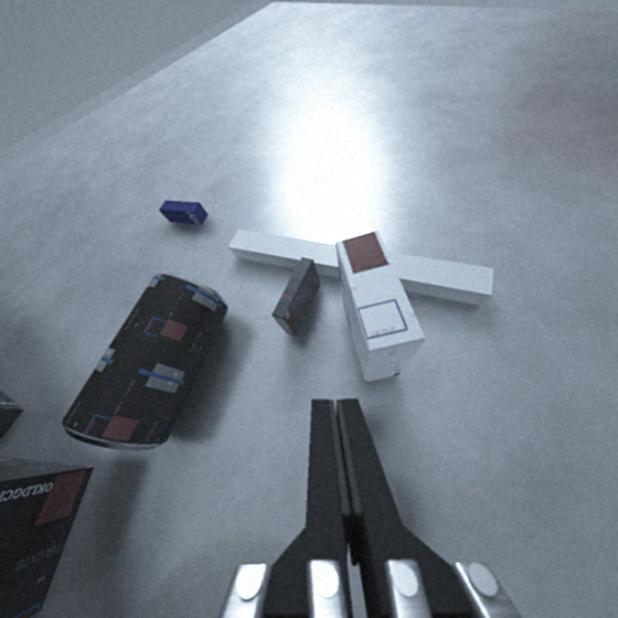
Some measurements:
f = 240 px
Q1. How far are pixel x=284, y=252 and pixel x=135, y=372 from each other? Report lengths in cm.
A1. 15.5

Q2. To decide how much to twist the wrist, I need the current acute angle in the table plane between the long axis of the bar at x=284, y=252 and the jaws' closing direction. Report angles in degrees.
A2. 21

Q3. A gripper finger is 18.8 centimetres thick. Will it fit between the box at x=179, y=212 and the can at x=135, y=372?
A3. No

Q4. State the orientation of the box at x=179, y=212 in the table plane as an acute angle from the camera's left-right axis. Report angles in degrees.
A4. 17

